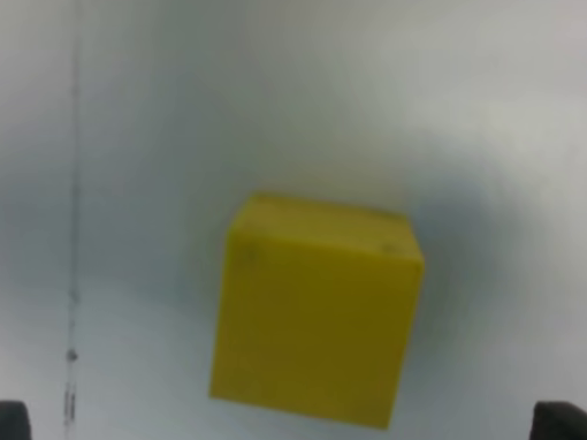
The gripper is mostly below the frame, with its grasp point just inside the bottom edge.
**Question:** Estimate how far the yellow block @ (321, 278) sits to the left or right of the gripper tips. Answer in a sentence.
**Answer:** Measured sideways from the fingers, the position of the yellow block @ (321, 278) is 0.4 inches to the right.

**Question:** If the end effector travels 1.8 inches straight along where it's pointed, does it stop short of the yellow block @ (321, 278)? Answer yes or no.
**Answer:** no

